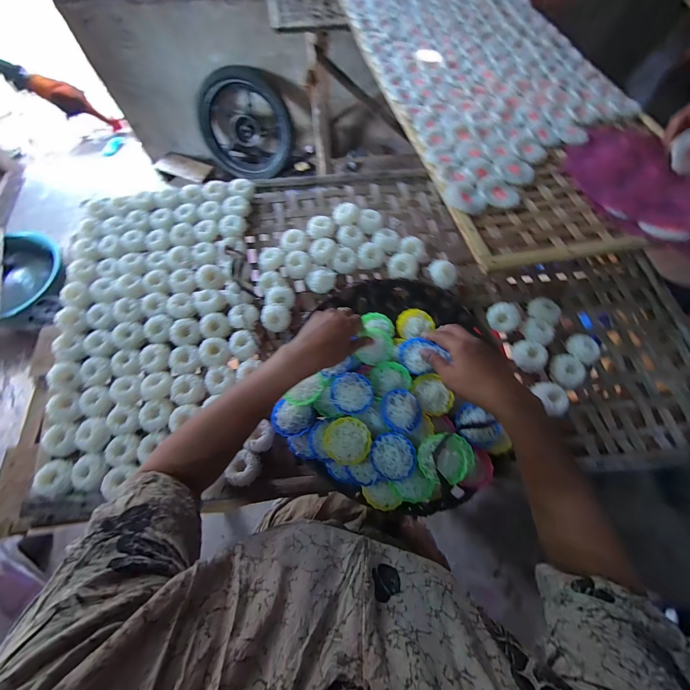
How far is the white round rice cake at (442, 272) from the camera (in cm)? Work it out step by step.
Endpoints: (428, 272), (458, 273)
Actual span ≈ 5.7 cm
Span in pixels = √((458 − 428)² + (273 − 272)²) = 30 px
Focal length ≈ 300 px
Depth = focal length × actual span / span in pixels = 300 × 5.7 / 30 = 57.0 cm
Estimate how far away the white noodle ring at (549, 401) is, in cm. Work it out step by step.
Endpoints: (537, 382), (562, 416)
Actual span ≈ 6.8 cm
Span in pixels = √((562 − 537)² + (416 − 382)²) = 42 px
Depth = focal length × actual span / span in pixels = 300 × 6.8 / 42 = 48.6 cm
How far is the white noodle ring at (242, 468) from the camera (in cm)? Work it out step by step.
Endpoints: (255, 454), (232, 486)
Actual span ≈ 5.9 cm
Span in pixels = √((255 − 232)² + (486 − 454)²) = 39 px
Depth = focal length × actual span / span in pixels = 300 × 5.9 / 39 = 45.4 cm
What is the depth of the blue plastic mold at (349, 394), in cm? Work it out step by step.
Endpoints: (330, 394), (374, 394)
Actual span ≈ 6.4 cm
Span in pixels = 374 − 330 = 44 px
Depth = focal length × actual span / span in pixels = 300 × 6.4 / 44 = 43.6 cm
